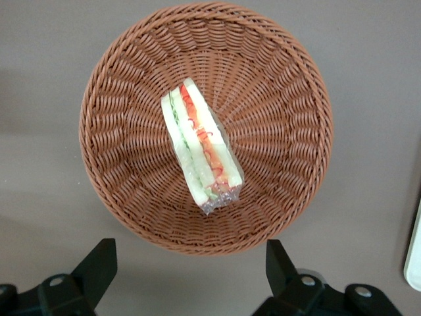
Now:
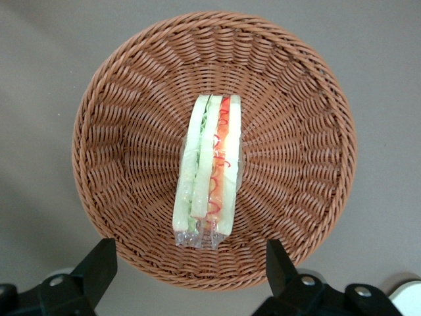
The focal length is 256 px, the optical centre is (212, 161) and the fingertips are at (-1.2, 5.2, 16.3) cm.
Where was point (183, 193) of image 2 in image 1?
[189, 176]
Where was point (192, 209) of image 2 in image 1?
[202, 182]
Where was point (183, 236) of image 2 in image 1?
[208, 205]
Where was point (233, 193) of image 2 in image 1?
[226, 152]
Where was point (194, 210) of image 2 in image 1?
[203, 182]
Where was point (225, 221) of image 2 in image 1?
[232, 175]
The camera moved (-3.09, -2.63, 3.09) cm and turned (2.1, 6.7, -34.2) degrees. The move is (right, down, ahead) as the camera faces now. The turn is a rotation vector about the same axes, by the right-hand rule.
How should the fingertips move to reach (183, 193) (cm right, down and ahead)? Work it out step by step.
In image 1: (189, 176)
Lens distortion: small
Corrected for the turn = (189, 176) rotated by (-2.1, -6.7, 34.2) degrees = (153, 161)
Disparity in y = 161 - 193 = -32 px
Pixels from centre = 161 - 161 = 0 px
Depth = (focal length * move down - pixels from centre * move ahead) / disparity = (256 * (-2.63) - 0 * 3.09) / (-32) = (-673.28 - 0) / (-32) = -673.28 / (-32) = 21.0 cm
Right of the camera = (x - centre x) * depth / focal length = (183 - 212) * 21.0 / 256 = -2.4 cm
Down from the camera = (y - centre y) * depth / focal length = (193 - 161) * 21.0 / 256 = 2.6 cm
Offset = (right, down, depth) - fingertips = (-2.4, 2.6, 21.0) - (-1.2, 5.2, 16.3) = (-1.2, -2.6, 4.7) cm
Would closing now pinch that exact spot? no
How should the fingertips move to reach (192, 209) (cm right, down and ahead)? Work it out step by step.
In image 1: (202, 182)
Lens distortion: small
Corrected for the turn = (202, 182) rotated by (-2.1, -6.7, 34.2) degrees = (160, 173)
Disparity in y = 173 - 209 = -36 px
Pixels from centre = 173 - 161 = 12 px
Depth = (focal length * move down - pixels from centre * move ahead) / disparity = (256 * (-2.63) - 12 * 3.09) / (-36) = (-673.28 - 37.08) / (-36) = -710.36 / (-36) = 19.7 cm
Right of the camera = (x - centre x) * depth / focal length = (192 - 212) * 19.7 / 256 = -1.5 cm
Down from the camera = (y - centre y) * depth / focal length = (209 - 161) * 19.7 / 256 = 3.7 cm
Offset = (right, down, depth) - fingertips = (-1.5, 3.7, 19.7) - (-1.2, 5.2, 16.3) = (-0.3, -1.5, 3.4) cm
Would closing now pinch that exact spot? no
